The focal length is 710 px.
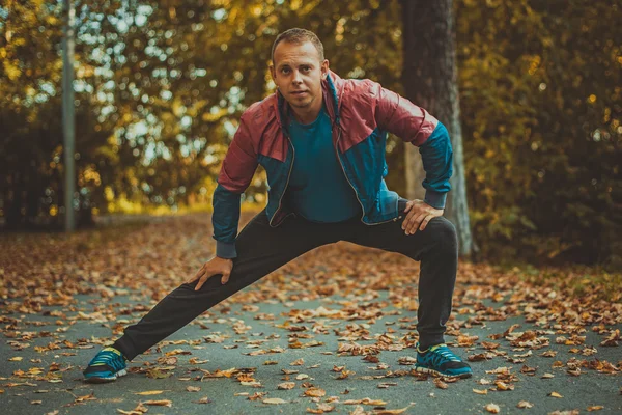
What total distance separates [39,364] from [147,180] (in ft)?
59.7

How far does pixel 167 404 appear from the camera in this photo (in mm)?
3969

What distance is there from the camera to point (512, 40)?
37.7ft

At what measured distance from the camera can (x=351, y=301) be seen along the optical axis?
25.8ft

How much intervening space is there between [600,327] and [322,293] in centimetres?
370

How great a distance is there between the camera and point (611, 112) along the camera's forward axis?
34.8 ft

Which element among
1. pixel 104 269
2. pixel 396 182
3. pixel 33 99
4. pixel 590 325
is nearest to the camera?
pixel 590 325

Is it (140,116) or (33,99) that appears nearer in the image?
(33,99)

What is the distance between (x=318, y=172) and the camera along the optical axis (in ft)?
14.0

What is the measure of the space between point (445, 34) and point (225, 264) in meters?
6.94

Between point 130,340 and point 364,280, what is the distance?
17.5 ft

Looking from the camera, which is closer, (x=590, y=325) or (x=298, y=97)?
(x=298, y=97)

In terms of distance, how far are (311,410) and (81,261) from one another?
28.0ft

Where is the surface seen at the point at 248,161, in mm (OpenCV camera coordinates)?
(-383, -282, 4348)

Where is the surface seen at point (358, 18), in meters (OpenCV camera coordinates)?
(0.79, -3.19, 12.00)

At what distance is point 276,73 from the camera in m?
4.29

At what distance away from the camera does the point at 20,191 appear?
54.2 ft

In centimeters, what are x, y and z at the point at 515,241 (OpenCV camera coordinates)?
(317, 52, 1105)

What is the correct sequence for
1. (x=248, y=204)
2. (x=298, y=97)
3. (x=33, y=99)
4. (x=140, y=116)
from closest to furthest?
(x=298, y=97)
(x=33, y=99)
(x=140, y=116)
(x=248, y=204)

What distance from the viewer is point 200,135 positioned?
14.9m

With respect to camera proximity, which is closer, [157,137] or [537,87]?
[537,87]

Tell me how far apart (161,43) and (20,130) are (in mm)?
4050

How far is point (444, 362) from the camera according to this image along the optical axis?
4348 millimetres
